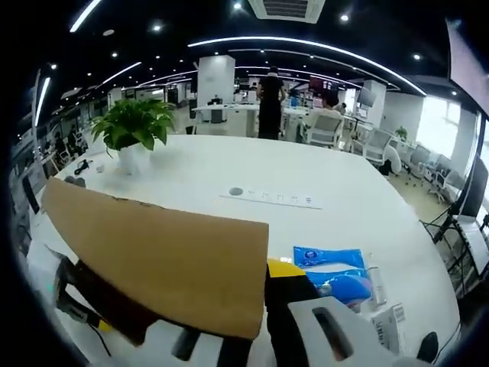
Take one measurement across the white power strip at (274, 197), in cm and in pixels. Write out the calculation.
Actual size: about 27.2 cm
Opposite edges: (224, 191), (317, 203)
Apparent size = sqrt((317 - 224)^2 + (203 - 191)^2) = 94 px
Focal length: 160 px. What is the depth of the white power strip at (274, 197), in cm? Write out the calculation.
Depth = focal length * actual size / apparent size = 160 * 27.2 / 94 = 46.3 cm
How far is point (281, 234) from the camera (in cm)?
34.0
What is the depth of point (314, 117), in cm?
196.3
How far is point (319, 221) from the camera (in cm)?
37.8
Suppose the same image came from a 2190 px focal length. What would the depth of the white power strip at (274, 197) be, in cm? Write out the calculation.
Depth = focal length * actual size / apparent size = 2190 * 27.2 / 94 = 633.7 cm
